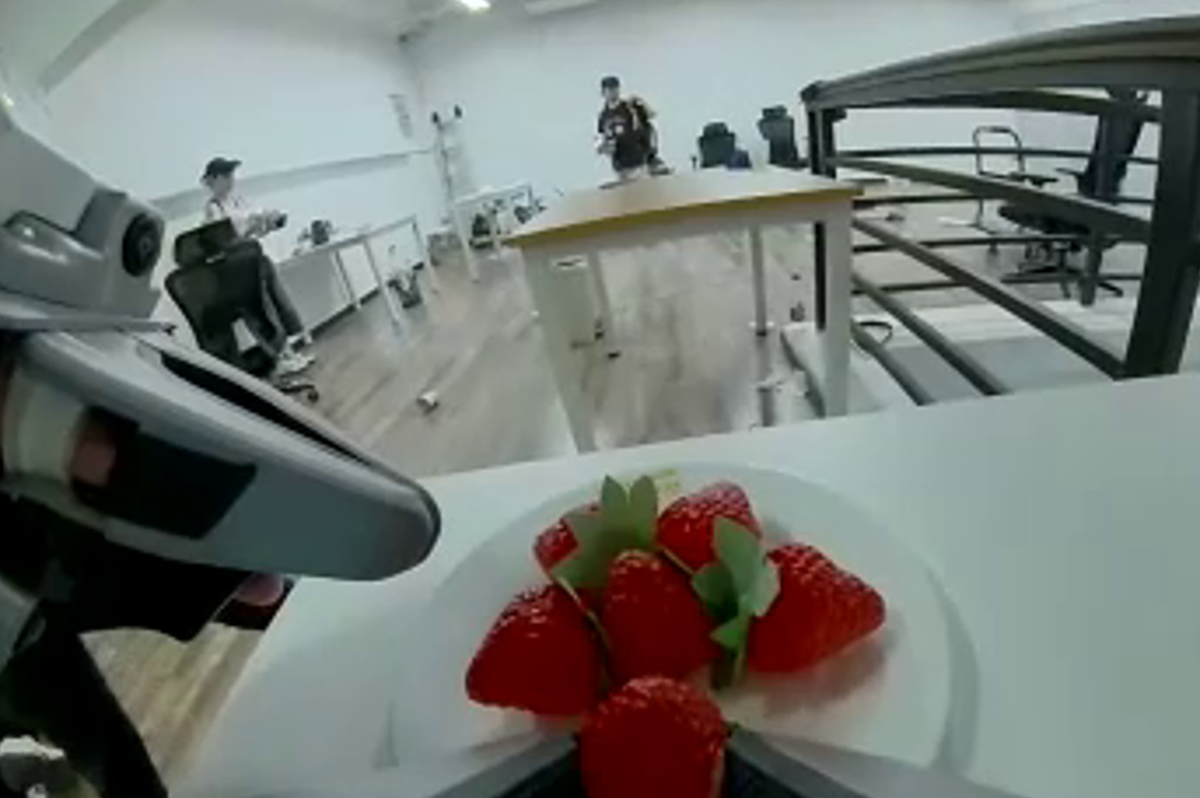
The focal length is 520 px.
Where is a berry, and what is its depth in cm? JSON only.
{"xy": [537, 659], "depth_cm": 12.1}
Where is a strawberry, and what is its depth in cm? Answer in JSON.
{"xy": [823, 610], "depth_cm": 12.2}
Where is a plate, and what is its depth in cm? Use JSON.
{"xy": [879, 698], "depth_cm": 11.4}
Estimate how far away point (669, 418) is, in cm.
189.0
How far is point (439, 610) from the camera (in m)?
0.164
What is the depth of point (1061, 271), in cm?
224.3
